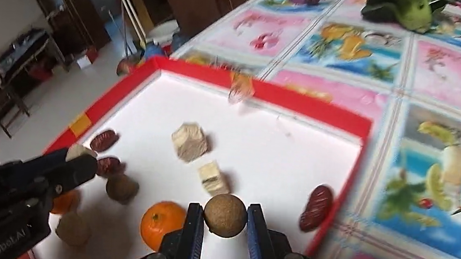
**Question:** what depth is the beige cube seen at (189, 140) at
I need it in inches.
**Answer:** Maybe 7.3 inches.

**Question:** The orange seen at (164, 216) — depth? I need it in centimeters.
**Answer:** 13.9 centimeters or so.

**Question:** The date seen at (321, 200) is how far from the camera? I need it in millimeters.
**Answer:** Close to 140 millimeters.

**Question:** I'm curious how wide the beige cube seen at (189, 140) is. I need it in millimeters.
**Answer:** Around 24 millimeters, I'd say.

